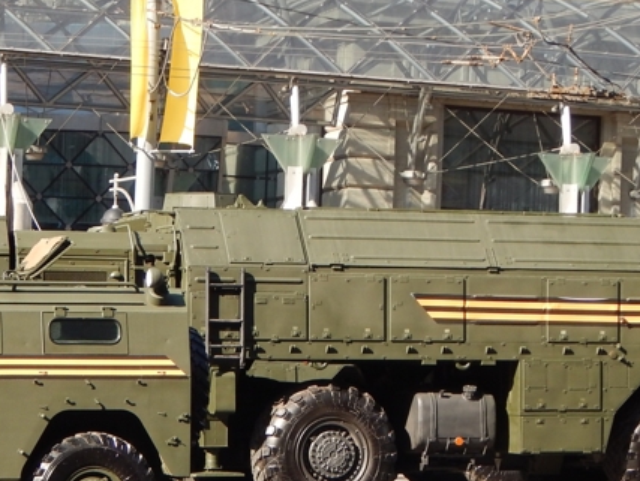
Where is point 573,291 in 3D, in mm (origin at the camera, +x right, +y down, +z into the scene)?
(2636, 533, 20659)

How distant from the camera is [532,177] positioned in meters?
40.5

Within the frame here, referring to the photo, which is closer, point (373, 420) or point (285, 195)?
point (373, 420)

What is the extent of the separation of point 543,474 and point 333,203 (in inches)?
628

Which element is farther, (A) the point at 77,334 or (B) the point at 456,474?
(B) the point at 456,474

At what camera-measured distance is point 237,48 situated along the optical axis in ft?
111

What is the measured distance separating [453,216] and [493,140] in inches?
743

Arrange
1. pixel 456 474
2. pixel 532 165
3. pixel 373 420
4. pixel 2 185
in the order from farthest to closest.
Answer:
pixel 532 165 > pixel 2 185 > pixel 456 474 > pixel 373 420

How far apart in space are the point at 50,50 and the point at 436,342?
550 inches

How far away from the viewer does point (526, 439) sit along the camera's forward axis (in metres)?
20.5

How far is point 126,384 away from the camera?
15740mm

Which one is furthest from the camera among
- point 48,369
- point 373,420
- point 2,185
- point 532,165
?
point 532,165

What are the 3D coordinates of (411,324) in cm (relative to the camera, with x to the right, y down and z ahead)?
(93, 86, 2013)

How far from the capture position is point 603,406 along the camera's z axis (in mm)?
20589

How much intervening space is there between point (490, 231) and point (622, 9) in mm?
17711

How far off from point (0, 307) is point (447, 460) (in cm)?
650

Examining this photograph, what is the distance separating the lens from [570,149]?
3426 cm

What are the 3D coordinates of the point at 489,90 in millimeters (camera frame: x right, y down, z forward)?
(2970, -2625, 34992)

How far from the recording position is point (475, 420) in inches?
801

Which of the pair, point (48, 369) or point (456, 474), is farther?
point (456, 474)

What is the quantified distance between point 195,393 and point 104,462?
2.64m

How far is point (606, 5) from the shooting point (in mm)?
37418

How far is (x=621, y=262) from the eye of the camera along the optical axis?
68.5 ft
